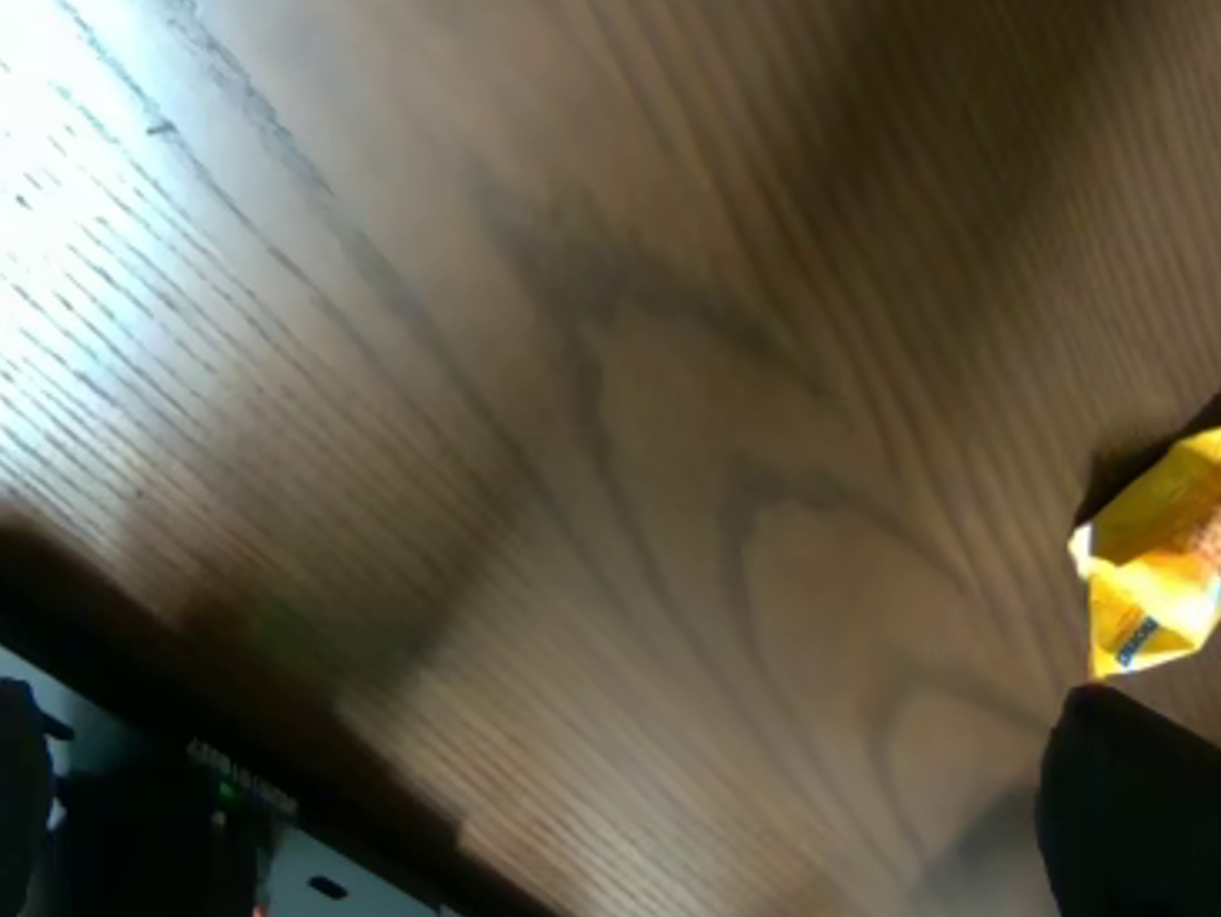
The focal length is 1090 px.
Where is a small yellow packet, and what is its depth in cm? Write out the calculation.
Position in the image: (1169, 541)
Edge pixels: (1158, 462), (1193, 653)
Span in pixels = sqrt((1193 - 1158)**2 + (653 - 462)**2) = 194 px
Physical span ~ 5.7 cm
Depth = focal length * physical span / span in pixels = 1090 * 5.7 / 194 = 32.0 cm
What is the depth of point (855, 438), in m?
0.316
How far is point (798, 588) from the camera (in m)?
0.345
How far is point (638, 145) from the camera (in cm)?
25.8
